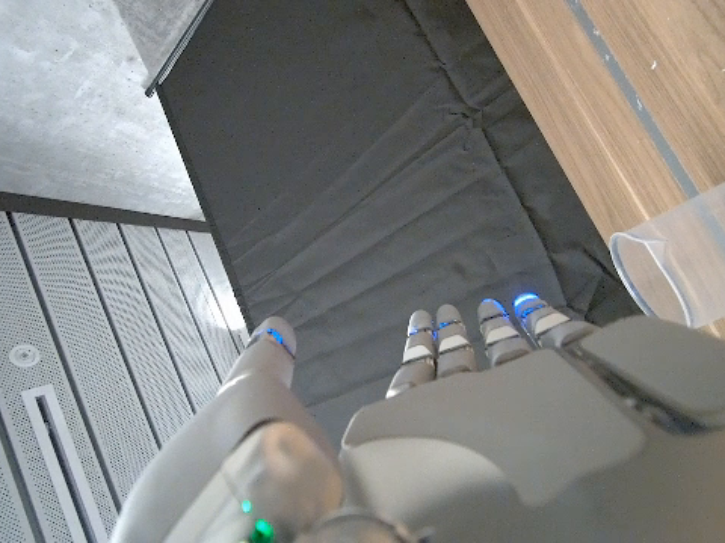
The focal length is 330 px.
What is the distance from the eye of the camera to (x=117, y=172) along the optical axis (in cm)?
143.7

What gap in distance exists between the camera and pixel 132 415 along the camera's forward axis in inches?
48.70

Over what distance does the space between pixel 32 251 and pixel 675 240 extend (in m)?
1.732

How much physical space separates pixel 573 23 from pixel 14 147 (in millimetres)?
1574

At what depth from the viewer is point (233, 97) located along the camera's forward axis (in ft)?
3.283

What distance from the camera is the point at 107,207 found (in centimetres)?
158.0

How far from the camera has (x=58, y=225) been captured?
1356 mm

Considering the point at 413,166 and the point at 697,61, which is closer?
the point at 697,61

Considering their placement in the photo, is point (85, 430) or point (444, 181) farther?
point (85, 430)

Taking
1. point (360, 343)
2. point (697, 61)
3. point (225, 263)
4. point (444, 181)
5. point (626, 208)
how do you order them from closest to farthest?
point (697, 61)
point (626, 208)
point (444, 181)
point (360, 343)
point (225, 263)

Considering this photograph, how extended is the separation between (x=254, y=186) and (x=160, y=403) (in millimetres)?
962

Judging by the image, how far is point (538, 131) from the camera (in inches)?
25.20

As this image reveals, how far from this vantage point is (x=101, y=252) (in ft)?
4.759

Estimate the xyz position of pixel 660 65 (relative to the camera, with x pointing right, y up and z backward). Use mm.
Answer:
(230, 145, -263)

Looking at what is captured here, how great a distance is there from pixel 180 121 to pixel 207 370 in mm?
1031

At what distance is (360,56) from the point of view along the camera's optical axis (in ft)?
2.627

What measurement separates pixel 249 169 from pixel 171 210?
1.119m

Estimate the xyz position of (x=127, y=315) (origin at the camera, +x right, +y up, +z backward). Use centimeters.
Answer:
(-98.6, -17.4, -140.8)

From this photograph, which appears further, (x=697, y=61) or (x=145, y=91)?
(x=145, y=91)

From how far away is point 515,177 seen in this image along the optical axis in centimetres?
66.4

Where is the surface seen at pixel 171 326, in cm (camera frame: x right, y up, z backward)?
(-89.2, -23.9, -156.1)

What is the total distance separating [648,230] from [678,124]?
0.410 feet

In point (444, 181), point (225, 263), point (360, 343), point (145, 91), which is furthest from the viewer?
point (145, 91)
